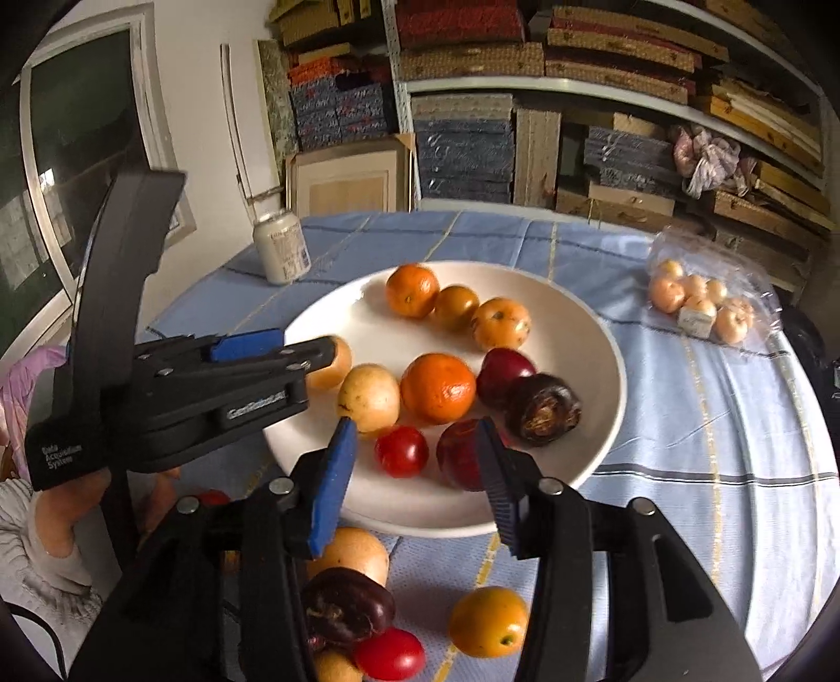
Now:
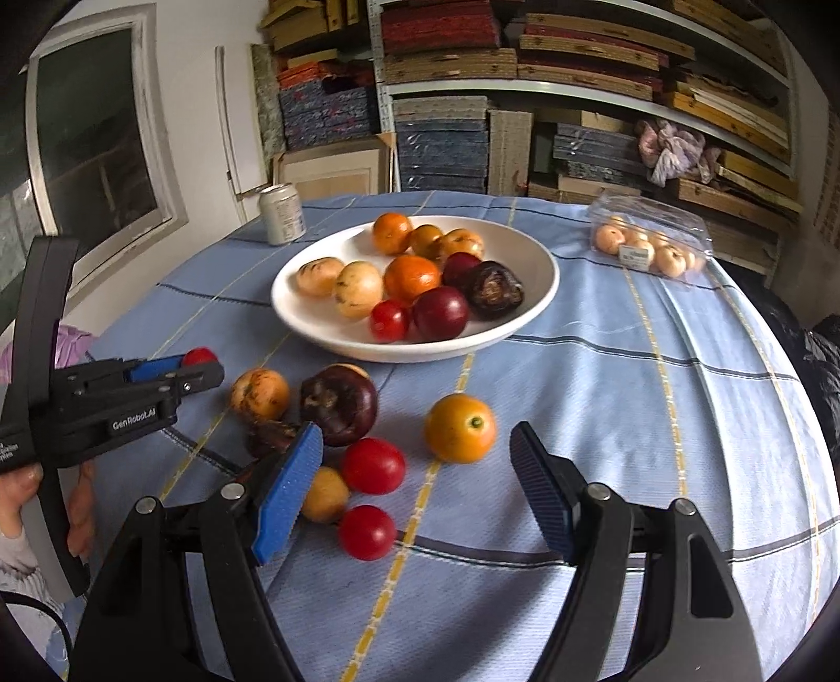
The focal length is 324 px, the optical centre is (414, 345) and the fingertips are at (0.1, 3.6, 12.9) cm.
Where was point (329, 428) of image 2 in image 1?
[337, 636]
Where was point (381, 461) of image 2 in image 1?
[397, 657]
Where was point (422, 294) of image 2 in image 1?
[452, 423]
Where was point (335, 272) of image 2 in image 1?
[339, 369]
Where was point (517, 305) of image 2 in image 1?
[570, 428]
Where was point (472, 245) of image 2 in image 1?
[516, 327]
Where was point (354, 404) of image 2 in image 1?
[365, 623]
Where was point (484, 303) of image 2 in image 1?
[532, 434]
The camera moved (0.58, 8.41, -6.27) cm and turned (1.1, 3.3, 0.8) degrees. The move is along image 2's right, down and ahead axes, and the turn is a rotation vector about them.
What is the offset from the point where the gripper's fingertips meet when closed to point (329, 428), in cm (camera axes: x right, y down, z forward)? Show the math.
In image 1: (337, 636)
Lens distortion: too large to triangulate
Depth ≈ 14.9 cm
Right of the camera ≈ -4.1 cm
Down from the camera ≈ 4.0 cm
Offset = (right, down, depth) - fingertips = (-4.1, 4.0, 14.9) - (0.1, 3.6, 12.9) = (-4.2, 0.4, 2.0) cm
Would closing now pinch that exact spot? no
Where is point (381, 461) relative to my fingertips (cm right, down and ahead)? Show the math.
In image 1: (397, 657)
Lens distortion: too large to triangulate
Depth ≈ 14.6 cm
Right of the camera ≈ -1.6 cm
Down from the camera ≈ 5.5 cm
Offset = (right, down, depth) - fingertips = (-1.6, 5.5, 14.6) - (0.1, 3.6, 12.9) = (-1.7, 1.9, 1.7) cm
Would closing now pinch that exact spot? no
